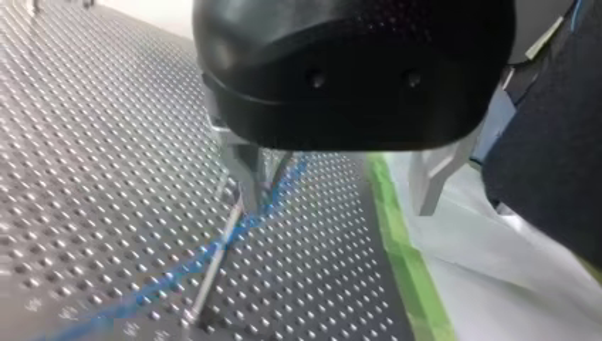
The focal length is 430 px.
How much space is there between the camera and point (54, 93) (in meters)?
0.485

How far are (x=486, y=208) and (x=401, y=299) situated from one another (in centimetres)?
48.4

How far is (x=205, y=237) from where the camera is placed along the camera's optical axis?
389mm

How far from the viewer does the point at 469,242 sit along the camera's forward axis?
0.627m

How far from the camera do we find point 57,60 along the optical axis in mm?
550

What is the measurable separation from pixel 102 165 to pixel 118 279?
0.144 metres

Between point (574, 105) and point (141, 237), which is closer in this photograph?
point (141, 237)

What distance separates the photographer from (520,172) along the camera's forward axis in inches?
32.90

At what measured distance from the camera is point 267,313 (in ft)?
1.135

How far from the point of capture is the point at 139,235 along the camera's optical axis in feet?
1.179

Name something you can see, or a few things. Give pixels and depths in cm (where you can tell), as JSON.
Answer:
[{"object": "thin upright post", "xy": [213, 267], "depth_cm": 29.2}, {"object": "blue cable", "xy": [171, 277]}]

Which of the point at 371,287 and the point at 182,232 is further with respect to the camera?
the point at 371,287

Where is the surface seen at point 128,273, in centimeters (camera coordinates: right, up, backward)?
(-13.2, -6.7, -32.3)

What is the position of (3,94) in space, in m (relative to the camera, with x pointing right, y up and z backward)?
(-0.310, 0.092, -0.442)

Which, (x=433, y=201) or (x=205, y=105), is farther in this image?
(x=205, y=105)

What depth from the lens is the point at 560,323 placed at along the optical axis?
0.535 m

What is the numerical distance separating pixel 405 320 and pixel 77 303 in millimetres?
279

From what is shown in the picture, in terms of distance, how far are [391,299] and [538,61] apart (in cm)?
109.0
